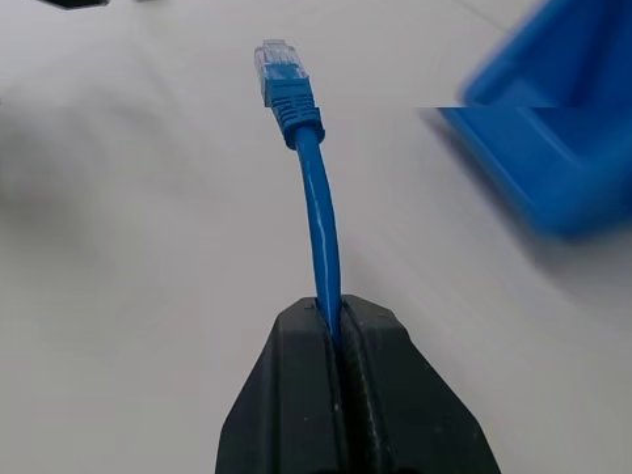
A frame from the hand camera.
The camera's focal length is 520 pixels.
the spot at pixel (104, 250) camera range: 0.239 metres.
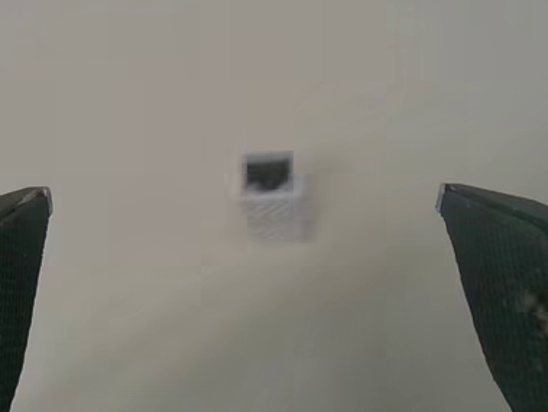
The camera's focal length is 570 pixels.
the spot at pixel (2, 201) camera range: 0.087 metres.
